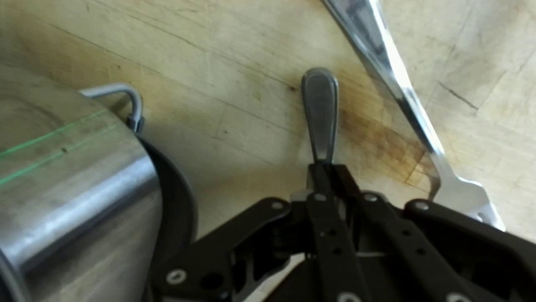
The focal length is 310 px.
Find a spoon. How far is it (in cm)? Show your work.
Location: (322, 113)
Edges: (305, 115), (338, 115)
Size in the image = 338 − 305 = 33 px
Physical size ≈ 1.7 cm
Depth = focal length × physical size / size in the image = 310 × 1.7 / 33 = 16.0 cm
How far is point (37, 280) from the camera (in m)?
0.08
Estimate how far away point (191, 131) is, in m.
0.19
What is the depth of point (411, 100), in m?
0.15
